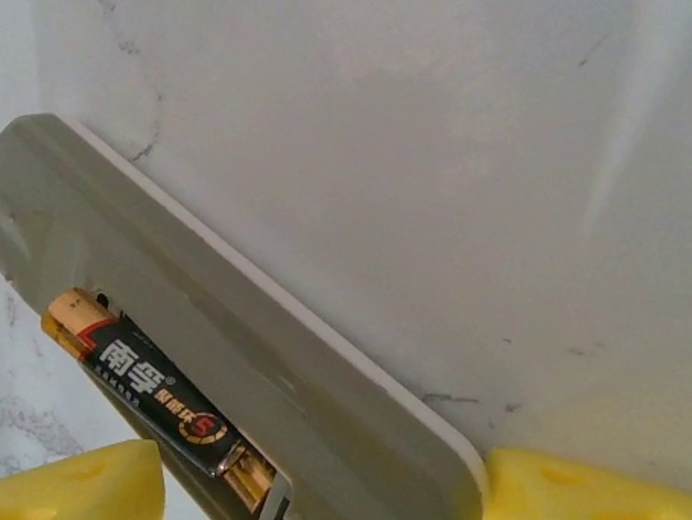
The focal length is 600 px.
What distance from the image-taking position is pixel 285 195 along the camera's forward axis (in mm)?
108

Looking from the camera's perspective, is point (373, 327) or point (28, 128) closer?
point (373, 327)

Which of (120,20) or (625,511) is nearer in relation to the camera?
(625,511)

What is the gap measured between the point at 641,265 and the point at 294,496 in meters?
0.06

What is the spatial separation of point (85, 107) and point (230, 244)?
5.6 centimetres

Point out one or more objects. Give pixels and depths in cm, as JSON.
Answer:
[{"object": "marble table", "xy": [519, 101], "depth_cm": 7.8}, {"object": "remote control", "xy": [245, 313], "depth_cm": 10.0}]

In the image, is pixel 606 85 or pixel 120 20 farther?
pixel 120 20

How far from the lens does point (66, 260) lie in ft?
0.39

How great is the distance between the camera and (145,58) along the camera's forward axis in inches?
4.84

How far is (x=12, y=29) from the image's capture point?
0.15 m

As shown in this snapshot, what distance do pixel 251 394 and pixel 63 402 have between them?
0.13 metres

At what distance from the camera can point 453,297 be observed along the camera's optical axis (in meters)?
0.09

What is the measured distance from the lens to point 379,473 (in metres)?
0.09

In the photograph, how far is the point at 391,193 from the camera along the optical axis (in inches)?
3.68

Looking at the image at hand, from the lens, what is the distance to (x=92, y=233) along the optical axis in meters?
0.11

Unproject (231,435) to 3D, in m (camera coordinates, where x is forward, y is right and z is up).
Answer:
(0.097, -0.019, -0.029)

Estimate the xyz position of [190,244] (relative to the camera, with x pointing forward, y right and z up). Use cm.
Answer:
(11.0, -2.9, 0.3)

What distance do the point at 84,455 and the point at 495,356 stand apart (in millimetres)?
61
